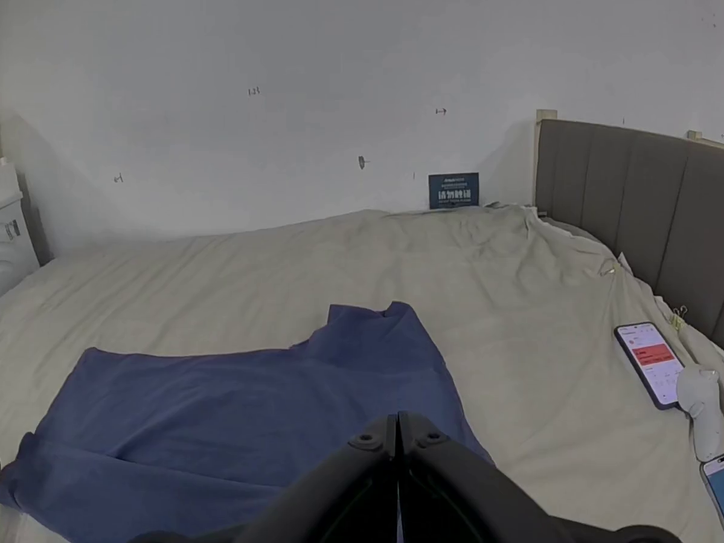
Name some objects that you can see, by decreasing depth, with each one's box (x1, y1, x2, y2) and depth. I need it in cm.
dark blue sign card: [428, 172, 479, 210], 116.4 cm
smartphone: [614, 322, 683, 409], 40.0 cm

